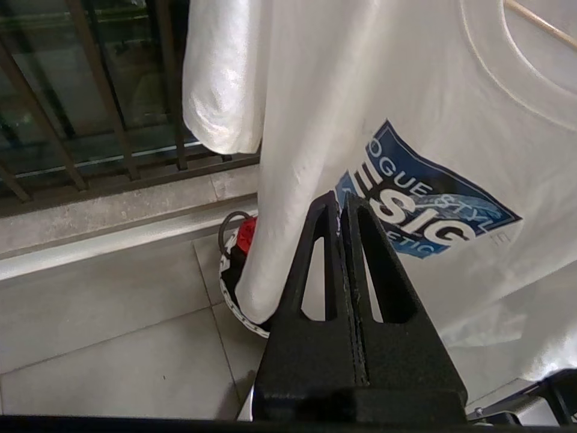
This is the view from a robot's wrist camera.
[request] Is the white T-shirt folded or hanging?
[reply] Hanging up
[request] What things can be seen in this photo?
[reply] A white T-shirt with a blue print, a basket with something red in it, a tiled floor, metal bars and a black gripper.
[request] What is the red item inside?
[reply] The red item is in the round basket on the floor.
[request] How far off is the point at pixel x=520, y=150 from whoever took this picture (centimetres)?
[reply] about 24.3 cm
